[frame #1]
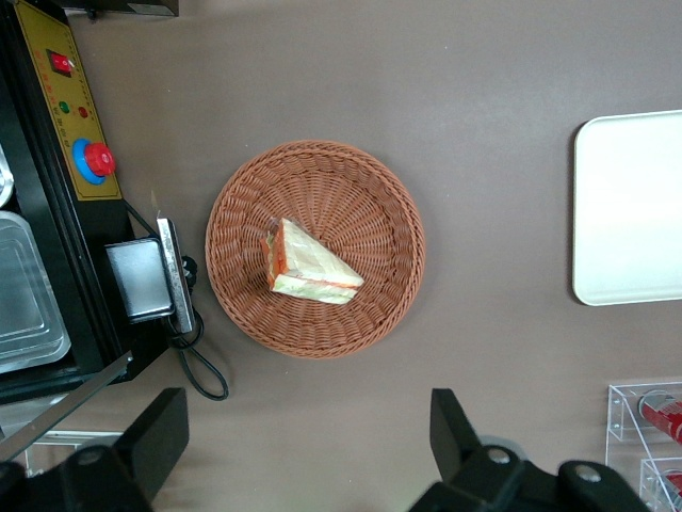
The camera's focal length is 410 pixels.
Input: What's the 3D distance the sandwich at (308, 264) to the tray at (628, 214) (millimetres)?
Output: They're about 458 mm apart.
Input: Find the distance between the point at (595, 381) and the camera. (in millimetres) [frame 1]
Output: It's roughly 632 mm from the lens.
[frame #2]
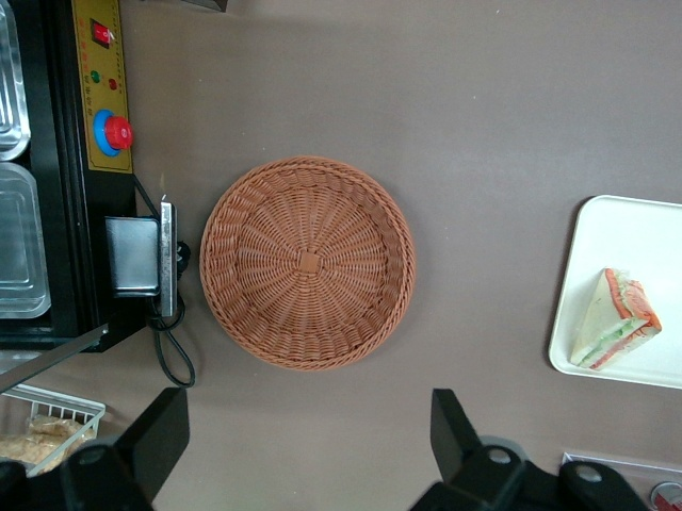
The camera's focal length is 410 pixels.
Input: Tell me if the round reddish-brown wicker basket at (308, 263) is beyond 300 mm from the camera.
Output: Yes.
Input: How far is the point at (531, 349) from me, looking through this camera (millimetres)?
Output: It's about 618 mm away.
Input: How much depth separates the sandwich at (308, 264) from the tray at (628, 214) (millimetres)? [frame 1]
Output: The tray at (628, 214) sits 79 mm further back.
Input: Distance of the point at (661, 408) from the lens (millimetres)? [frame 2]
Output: Depth: 623 mm.
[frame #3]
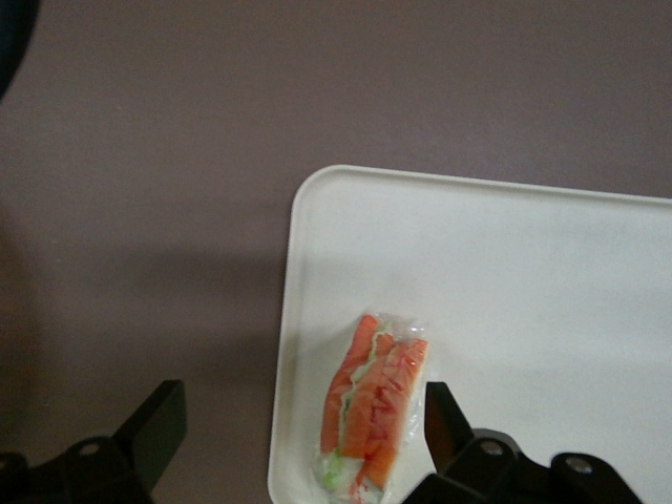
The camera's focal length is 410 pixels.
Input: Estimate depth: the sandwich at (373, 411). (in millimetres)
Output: It's roughly 223 mm from the lens.
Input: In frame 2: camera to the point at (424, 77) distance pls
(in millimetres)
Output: It's about 562 mm away.
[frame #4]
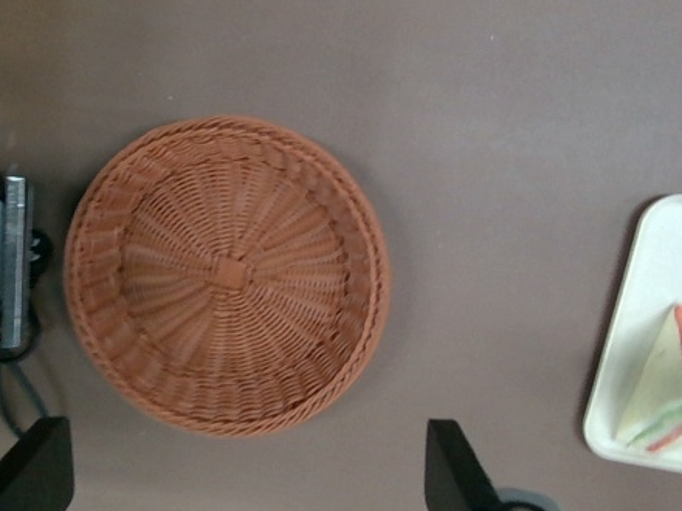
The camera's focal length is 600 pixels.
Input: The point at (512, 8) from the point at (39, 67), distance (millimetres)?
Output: About 440 mm apart.
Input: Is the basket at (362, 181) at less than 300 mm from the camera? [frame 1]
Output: No.
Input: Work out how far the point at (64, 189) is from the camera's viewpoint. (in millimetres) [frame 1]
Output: Approximately 471 mm.
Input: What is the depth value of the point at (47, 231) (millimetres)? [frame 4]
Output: Approximately 572 mm.
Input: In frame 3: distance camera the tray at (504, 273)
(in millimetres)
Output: 289 mm, roughly.
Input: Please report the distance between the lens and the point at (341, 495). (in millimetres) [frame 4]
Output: Roughly 637 mm from the viewpoint.
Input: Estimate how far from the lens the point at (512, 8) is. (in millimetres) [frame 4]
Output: I'd say 541 mm.
